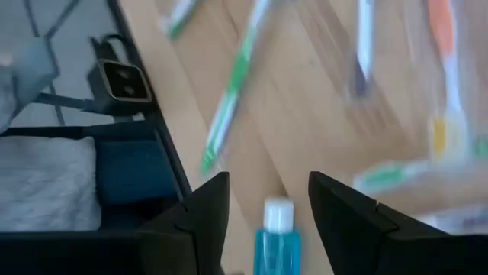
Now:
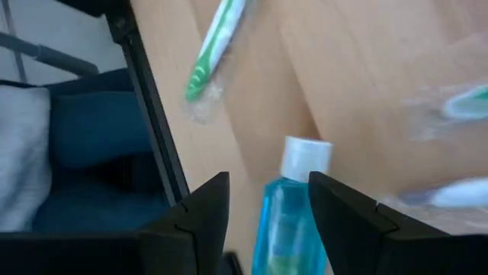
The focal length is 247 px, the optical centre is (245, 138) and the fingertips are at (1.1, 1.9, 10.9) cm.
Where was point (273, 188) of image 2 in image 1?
[261, 233]
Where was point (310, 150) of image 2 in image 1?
[280, 211]
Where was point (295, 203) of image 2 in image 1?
[273, 244]
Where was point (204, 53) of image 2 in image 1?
[211, 142]
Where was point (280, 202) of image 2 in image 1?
[265, 244]
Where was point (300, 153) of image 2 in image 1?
[274, 213]
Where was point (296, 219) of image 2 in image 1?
[275, 255]
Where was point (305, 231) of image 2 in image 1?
[282, 261]
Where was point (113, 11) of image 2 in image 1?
[147, 110]
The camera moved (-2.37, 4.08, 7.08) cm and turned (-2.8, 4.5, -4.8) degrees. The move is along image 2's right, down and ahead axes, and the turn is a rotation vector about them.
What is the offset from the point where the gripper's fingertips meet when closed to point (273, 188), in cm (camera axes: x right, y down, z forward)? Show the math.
Same point in image 1: (261, 233)
Lens distortion: small
With the camera's turn undone = (261, 233) rotated by (2.8, -4.5, 4.8) degrees = (234, 220)
Shift in x = 234 - 273 = -39 px
Pixels from centre = 234 - 245 = -11 px
Depth = (focal length × move right - pixels from centre × move ahead) / shift = (247 × (-2.37) - (-11) × 7.08) / (-39) = (-585.39 - (-77.88)) / (-39) = -507.51 / (-39) = 13.0 cm
Right of the camera = (x - centre x) × depth / focal length = (273 - 245) × 13.0 / 247 = 1.5 cm
Down from the camera = (y - centre y) × depth / focal length = (188 - 138) × 13.0 / 247 = 2.6 cm
From the fingertips = (right, down, depth) - fingertips = (1.5, 2.6, 13.0) - (1.1, 1.9, 10.9) = (0.4, 0.7, 2.1) cm
Between the fingers? no
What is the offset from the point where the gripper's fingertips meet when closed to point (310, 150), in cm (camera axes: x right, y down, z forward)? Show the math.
Same point in image 1: (280, 211)
Lens distortion: small
With the camera's turn undone = (280, 211) rotated by (2.8, -4.5, 4.8) degrees = (254, 199)
Shift in x = 254 - 310 = -56 px
Pixels from centre = 254 - 245 = 9 px
Depth = (focal length × move right - pixels from centre × move ahead) / shift = (247 × (-2.37) - 9 × 7.08) / (-56) = (-585.39 - 63.72) / (-56) = -649.11 / (-56) = 11.6 cm
Right of the camera = (x - centre x) × depth / focal length = (310 - 245) × 11.6 / 247 = 3.1 cm
Down from the camera = (y - centre y) × depth / focal length = (150 - 138) × 11.6 / 247 = 0.6 cm
From the fingertips = (right, down, depth) - fingertips = (3.1, 0.6, 11.6) - (1.1, 1.9, 10.9) = (2.0, -1.3, 0.7) cm
Between the fingers? maybe
